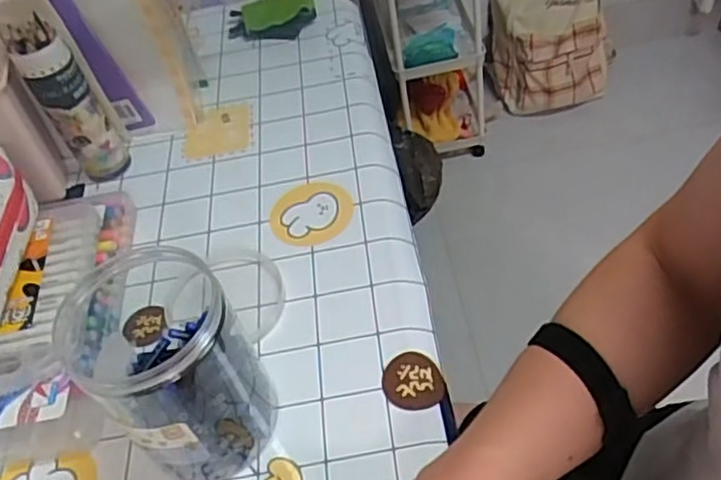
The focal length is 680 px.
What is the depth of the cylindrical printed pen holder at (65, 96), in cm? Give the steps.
Edges: (19, 21), (119, 176)
Real span ≈ 17.8 cm
Span in pixels = sqrt((119 - 19)^2 + (176 - 21)^2) = 184 px
Distance = focal length * real span / span in pixels = 680 * 17.8 / 184 = 65.8 cm
